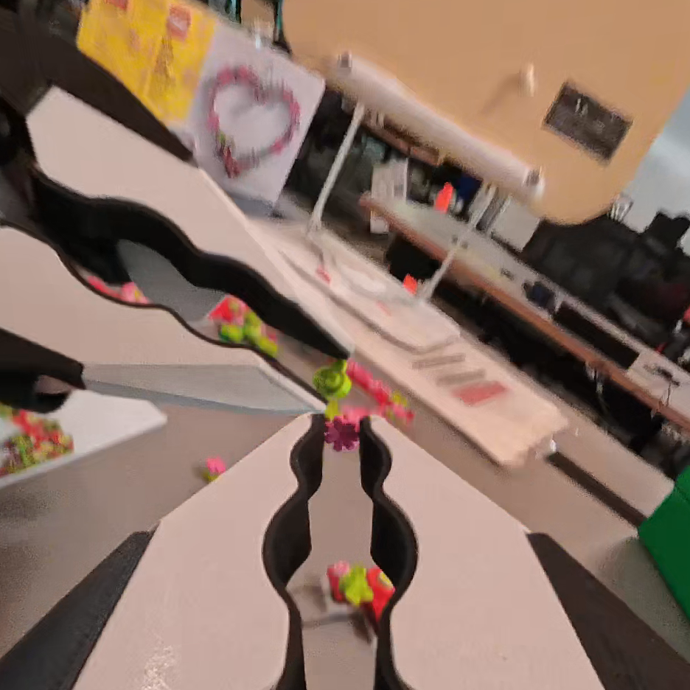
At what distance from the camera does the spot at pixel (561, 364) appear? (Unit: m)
The spot at pixel (561, 364) sits about 1.763m away.
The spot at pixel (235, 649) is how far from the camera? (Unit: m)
Roughly 0.069m from the viewpoint.
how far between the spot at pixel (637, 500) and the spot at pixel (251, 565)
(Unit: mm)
Straight line: 524mm.
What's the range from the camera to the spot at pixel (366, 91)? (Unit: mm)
The spot at pixel (366, 91) sits about 579mm away.
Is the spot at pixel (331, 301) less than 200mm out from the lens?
No.
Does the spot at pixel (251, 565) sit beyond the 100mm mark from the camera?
No.
